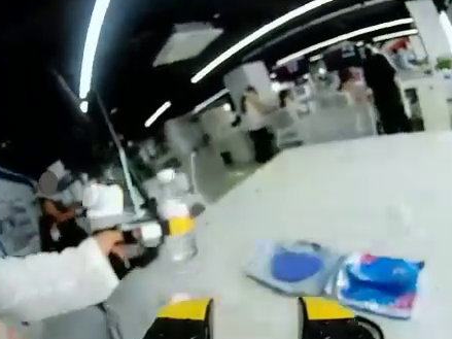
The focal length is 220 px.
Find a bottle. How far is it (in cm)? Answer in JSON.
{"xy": [180, 241], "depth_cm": 36.5}
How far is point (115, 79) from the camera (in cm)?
282.9
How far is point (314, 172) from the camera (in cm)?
79.1
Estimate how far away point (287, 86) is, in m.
3.427
